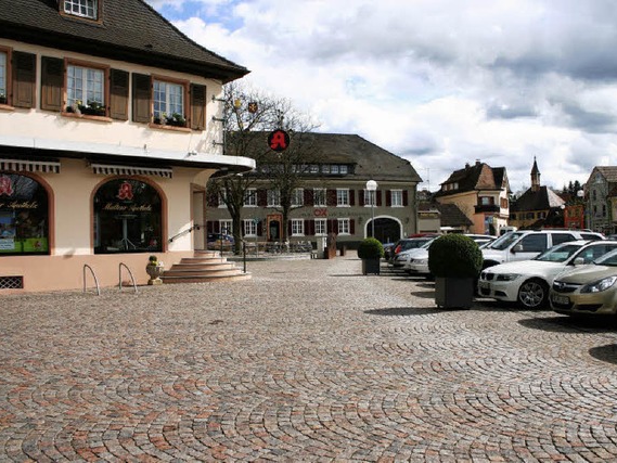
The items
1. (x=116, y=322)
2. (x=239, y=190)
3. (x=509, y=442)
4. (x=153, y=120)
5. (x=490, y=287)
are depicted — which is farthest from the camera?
(x=239, y=190)

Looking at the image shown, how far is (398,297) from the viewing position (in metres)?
15.1

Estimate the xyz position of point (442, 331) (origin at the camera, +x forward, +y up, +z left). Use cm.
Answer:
(986, -164, -221)

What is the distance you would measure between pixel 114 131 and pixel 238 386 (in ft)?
45.1

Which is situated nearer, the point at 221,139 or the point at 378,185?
the point at 221,139

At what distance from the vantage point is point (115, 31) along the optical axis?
1904 cm

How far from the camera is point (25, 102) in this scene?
16667 millimetres

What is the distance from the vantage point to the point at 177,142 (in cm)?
1965

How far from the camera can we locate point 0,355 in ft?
26.7

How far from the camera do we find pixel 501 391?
6166mm

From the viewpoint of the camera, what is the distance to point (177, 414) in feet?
18.1

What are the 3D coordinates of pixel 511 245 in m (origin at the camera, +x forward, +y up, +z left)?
(17.73, -0.42, -6.00)

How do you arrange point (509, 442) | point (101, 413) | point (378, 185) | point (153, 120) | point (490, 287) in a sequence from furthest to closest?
1. point (378, 185)
2. point (153, 120)
3. point (490, 287)
4. point (101, 413)
5. point (509, 442)

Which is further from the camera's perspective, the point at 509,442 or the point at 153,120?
the point at 153,120

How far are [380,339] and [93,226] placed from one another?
12.0 m

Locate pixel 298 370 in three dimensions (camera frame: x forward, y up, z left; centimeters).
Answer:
(720, -166, 12)

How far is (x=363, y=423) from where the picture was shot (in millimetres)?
5227

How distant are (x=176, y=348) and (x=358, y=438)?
4323mm

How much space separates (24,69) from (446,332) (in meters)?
13.6

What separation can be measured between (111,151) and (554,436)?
15.4m

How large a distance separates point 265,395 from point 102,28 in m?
16.2

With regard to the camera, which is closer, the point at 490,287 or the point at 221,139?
the point at 490,287

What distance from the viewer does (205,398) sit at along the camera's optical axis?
6042 millimetres
